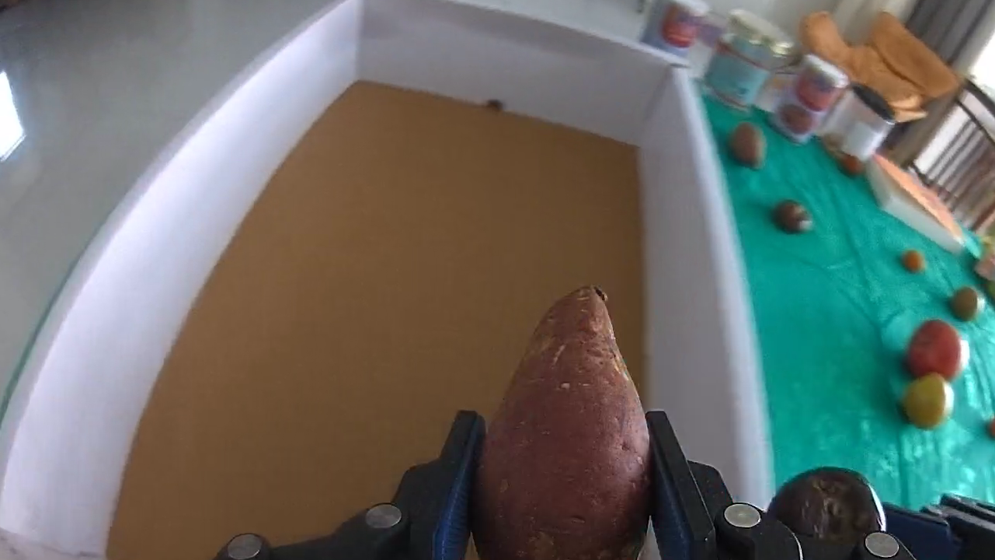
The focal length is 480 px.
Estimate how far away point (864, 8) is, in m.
1.990
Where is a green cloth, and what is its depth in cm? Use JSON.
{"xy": [861, 285], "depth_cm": 43.9}
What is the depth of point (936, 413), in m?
0.313
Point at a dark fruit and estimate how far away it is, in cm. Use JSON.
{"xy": [792, 216], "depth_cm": 43.4}
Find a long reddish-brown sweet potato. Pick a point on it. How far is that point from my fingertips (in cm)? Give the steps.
Where the fingertips would meet: pixel (557, 425), depth ≈ 13.1 cm
Long reddish-brown sweet potato: pixel (565, 471), depth ≈ 9.0 cm
Forward = object depth - fingertip depth = 9.0 - 13.1 = -4.1 cm
Right of the fingertips ≈ 0.2 cm
Down from the fingertips ≈ -0.1 cm
Total distance = √(forward² + right² + down²) = √((-4.1)² + 0.2² + (-0.1)²) = 4.1 cm
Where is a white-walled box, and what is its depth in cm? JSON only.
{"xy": [690, 222], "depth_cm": 28.4}
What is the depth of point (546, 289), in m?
0.315
